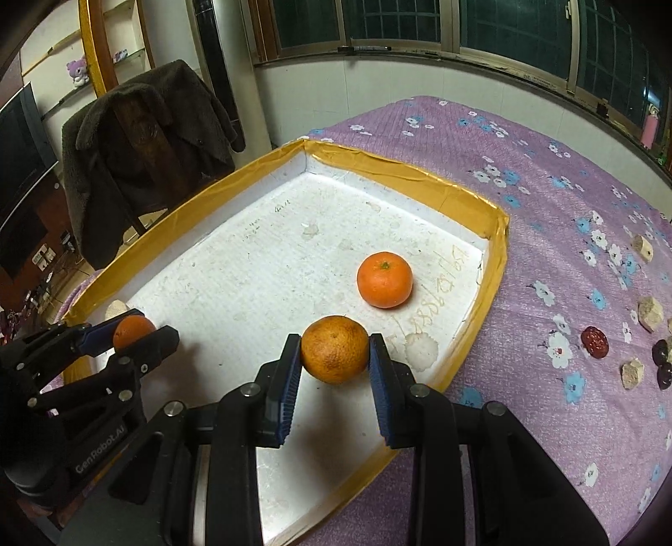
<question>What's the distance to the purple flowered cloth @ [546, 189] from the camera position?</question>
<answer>Roughly 22.3cm from the viewpoint.</answer>
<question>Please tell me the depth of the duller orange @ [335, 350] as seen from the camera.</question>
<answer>Approximately 10.2cm.</answer>
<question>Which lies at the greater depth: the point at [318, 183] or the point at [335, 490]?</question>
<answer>That's the point at [318, 183].</answer>
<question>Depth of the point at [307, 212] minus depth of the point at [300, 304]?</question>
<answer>The point at [307, 212] sits 5.7cm further back.</answer>
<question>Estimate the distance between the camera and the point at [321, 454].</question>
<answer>Its depth is about 10.6cm.</answer>
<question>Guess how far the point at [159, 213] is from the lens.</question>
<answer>Somewhere near 75.4cm.</answer>
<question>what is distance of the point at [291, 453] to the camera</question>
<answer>10.7cm or so.</answer>
